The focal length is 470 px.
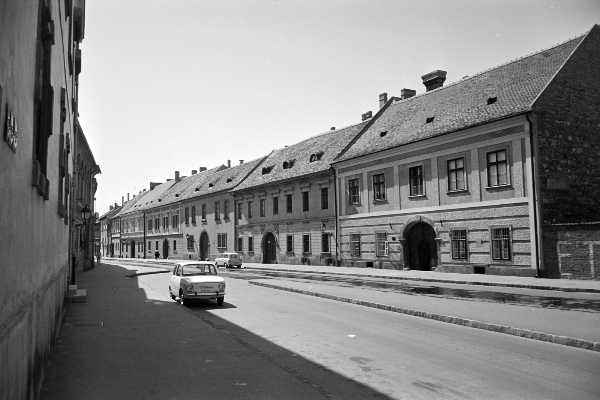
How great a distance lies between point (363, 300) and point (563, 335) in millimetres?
6630

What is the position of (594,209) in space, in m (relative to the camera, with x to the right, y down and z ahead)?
(15.95, 0.51, 25.30)

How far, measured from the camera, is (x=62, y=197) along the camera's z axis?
12055mm

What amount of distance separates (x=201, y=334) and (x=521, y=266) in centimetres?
1864

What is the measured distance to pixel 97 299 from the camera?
17.4m

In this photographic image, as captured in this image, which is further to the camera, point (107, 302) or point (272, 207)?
point (272, 207)

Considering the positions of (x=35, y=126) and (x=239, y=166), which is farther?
(x=239, y=166)

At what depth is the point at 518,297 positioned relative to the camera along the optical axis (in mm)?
15562

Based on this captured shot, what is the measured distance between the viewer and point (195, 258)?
5988cm

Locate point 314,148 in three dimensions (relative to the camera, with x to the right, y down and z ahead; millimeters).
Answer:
(1392, -4828, 43906)

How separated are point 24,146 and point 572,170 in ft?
86.8

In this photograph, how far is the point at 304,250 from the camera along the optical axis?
134 ft

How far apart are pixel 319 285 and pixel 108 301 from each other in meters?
8.73

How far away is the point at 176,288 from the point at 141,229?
6504 cm

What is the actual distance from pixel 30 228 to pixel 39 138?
1513 millimetres

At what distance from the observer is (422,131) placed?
98.3 feet

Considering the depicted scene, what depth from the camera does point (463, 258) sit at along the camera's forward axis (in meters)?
26.5

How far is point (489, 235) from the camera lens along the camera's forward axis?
25188 mm

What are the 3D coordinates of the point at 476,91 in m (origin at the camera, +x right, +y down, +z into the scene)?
(11.22, -6.88, 29.66)

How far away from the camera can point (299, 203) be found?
41969 millimetres

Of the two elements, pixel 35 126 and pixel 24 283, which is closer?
pixel 24 283

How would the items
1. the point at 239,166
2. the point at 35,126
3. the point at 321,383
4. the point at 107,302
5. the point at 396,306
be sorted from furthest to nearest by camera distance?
the point at 239,166
the point at 107,302
the point at 396,306
the point at 321,383
the point at 35,126

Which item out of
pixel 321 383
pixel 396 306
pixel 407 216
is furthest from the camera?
pixel 407 216
